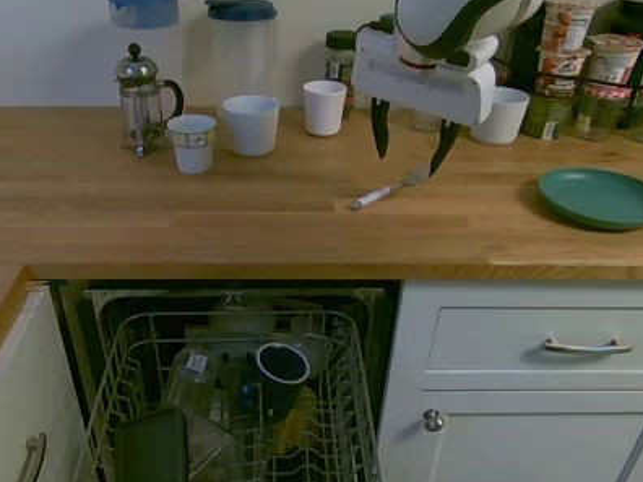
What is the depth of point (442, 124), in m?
0.88
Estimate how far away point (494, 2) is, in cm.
62.1
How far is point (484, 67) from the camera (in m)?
0.81
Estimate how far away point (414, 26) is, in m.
0.68
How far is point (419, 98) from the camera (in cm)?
86.9
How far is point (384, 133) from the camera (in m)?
0.95
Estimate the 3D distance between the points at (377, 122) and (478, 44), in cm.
18.8
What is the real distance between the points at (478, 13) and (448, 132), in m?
0.25
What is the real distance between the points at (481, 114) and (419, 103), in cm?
8.7
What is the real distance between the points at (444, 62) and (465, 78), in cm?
3.4
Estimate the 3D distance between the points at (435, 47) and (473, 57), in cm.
12.5
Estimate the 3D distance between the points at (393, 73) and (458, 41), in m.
0.21
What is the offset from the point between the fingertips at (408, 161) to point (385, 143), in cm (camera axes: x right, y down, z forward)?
-3.4, -2.8, 0.3
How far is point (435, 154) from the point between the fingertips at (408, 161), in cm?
5.8
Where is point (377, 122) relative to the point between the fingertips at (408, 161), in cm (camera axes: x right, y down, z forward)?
-5.0, -5.2, -2.0
